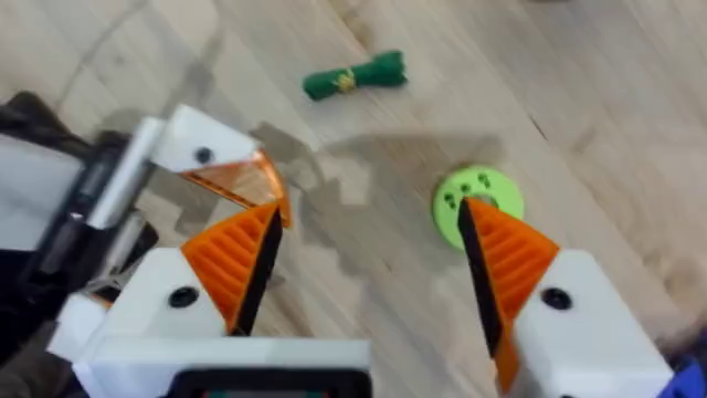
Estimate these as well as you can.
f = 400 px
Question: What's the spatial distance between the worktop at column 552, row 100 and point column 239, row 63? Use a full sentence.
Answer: The real-world distance between the worktop at column 552, row 100 and point column 239, row 63 is approximately 32.1cm.

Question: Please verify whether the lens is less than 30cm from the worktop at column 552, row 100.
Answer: nope

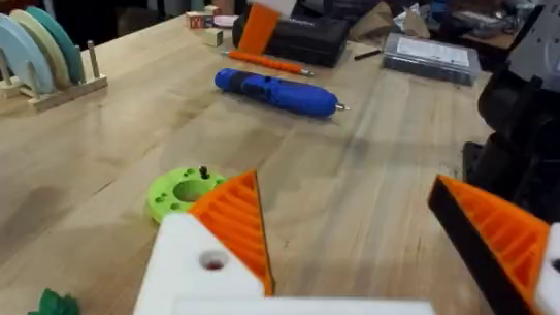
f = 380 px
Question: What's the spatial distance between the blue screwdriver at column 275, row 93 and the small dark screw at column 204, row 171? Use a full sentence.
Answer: The real-world distance between the blue screwdriver at column 275, row 93 and the small dark screw at column 204, row 171 is approximately 23.0cm.

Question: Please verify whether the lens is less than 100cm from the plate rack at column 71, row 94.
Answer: yep

